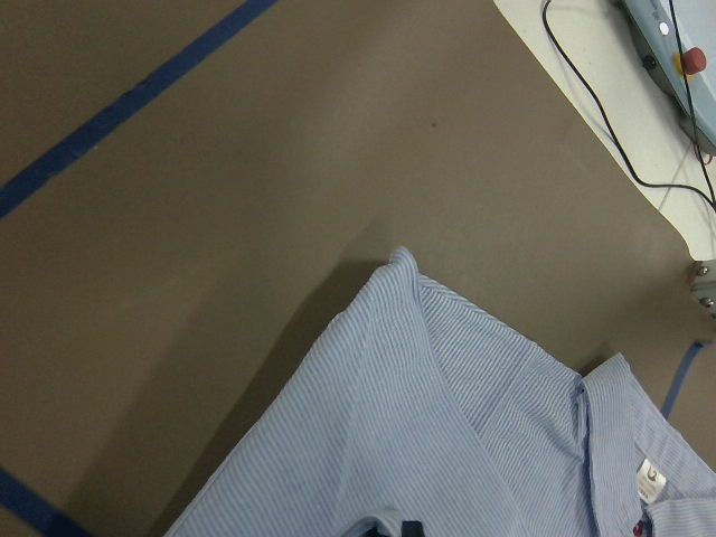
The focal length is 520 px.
i need the depth for point (279, 398)
Tell me briefly.
24.6 cm or so.

Say how far point (29, 341) is from point (279, 398). Answer in a sentence.
My estimate is 10.8 cm.

In this picture, how far from the camera is point (448, 265)? Answer in a sentence.
The depth is 32.2 cm.

